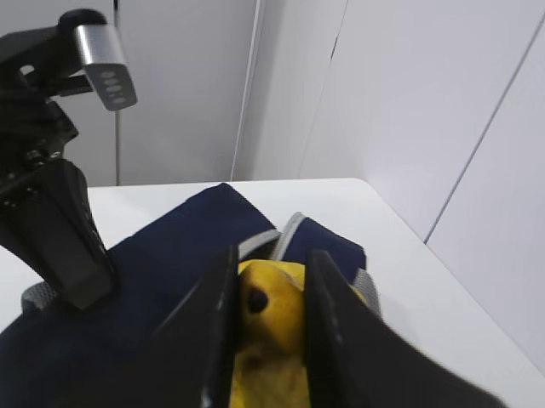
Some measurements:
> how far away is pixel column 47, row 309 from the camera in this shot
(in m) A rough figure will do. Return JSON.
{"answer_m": 0.22}
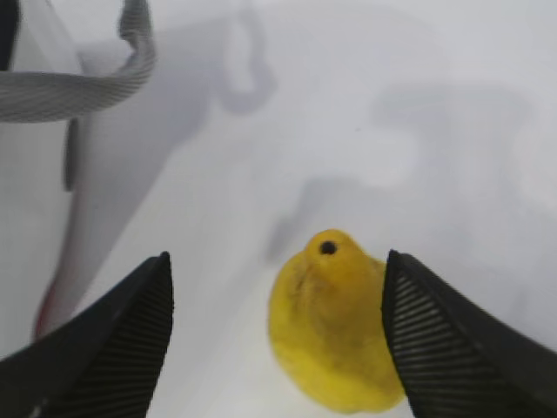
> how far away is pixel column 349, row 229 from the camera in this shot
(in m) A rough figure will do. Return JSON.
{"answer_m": 0.24}
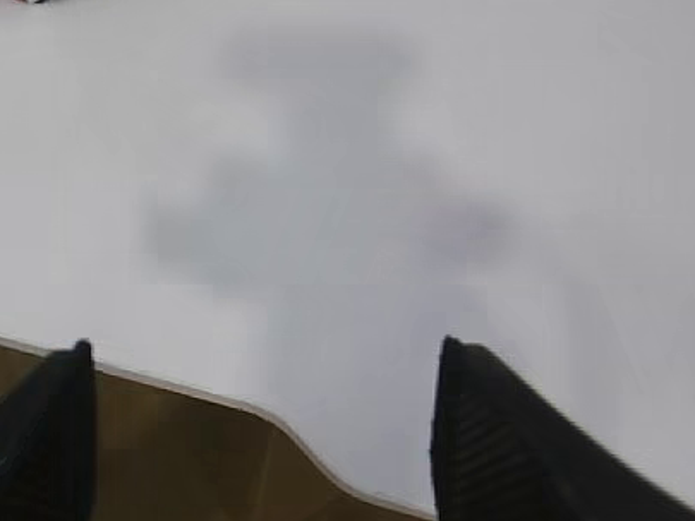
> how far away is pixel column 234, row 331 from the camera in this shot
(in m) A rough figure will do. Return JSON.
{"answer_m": 0.40}
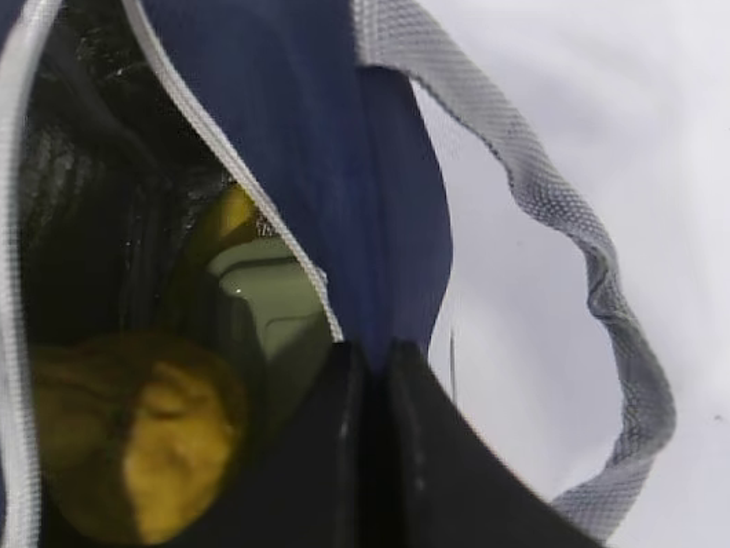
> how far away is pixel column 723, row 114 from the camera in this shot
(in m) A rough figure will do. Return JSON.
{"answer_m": 0.32}
